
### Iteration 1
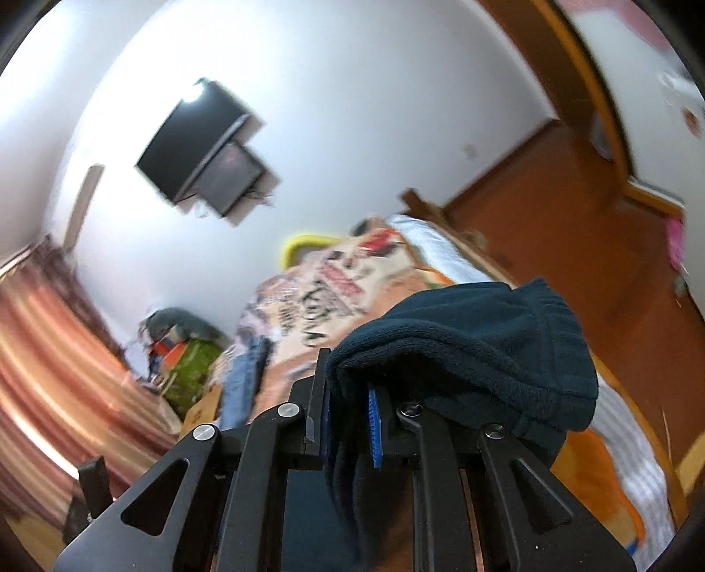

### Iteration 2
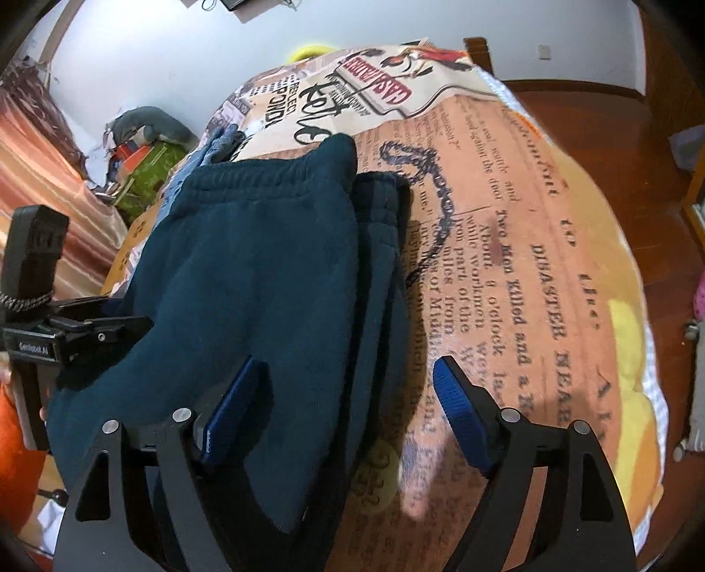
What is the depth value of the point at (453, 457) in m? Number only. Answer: 0.10
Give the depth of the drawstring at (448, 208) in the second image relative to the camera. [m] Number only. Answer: 0.17
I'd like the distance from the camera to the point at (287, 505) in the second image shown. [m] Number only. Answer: 0.08
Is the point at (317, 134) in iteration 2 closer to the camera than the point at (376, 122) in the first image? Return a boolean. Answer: True
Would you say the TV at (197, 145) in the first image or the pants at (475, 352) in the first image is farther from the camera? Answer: TV
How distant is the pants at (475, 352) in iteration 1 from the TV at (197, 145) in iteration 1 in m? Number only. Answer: 1.70
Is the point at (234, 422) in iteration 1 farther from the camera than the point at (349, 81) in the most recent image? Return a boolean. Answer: True
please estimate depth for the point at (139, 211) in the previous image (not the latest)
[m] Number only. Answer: 1.42
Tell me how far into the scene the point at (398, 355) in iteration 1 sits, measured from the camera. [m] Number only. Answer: 0.10
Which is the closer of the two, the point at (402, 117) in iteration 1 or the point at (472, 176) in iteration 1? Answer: point at (402, 117) in iteration 1
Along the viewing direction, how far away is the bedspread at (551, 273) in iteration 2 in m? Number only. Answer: 0.13
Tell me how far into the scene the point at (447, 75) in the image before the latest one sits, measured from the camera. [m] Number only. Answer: 1.19
